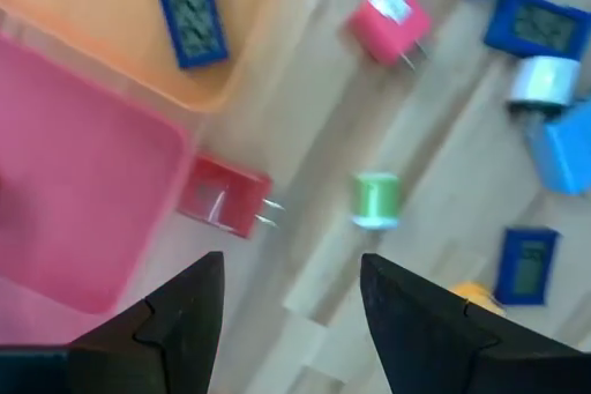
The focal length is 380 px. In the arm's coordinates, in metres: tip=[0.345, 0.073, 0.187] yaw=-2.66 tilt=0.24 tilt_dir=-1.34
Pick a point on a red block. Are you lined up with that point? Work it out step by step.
Red block: pixel (223, 198)
Going straight down, the gripper lands at: (261, 213)
Offset right in the image: about -0.026 m
Offset up in the image: about 0.010 m
Image right, in the arm's axes = (cos(yaw), sin(yaw)) = (cos(-2.66), sin(-2.66)) = (-0.886, -0.463)
Image up, in the arm's axes = (-sin(yaw), cos(yaw)) = (0.463, -0.886)
Move = offset right * image right + offset up * image up = -0.026 * (-0.886, -0.463) + 0.010 * (0.463, -0.886) = (0.028, 0.003) m
Target = tip + move = (0.345, 0.073) + (0.028, 0.003) = (0.373, 0.076) m
Distance to move = sqrt(0.028^2 + 0.003^2) = 0.028 m
Lined up (within 0.02 m)? 0.028 >= 0.02, so no
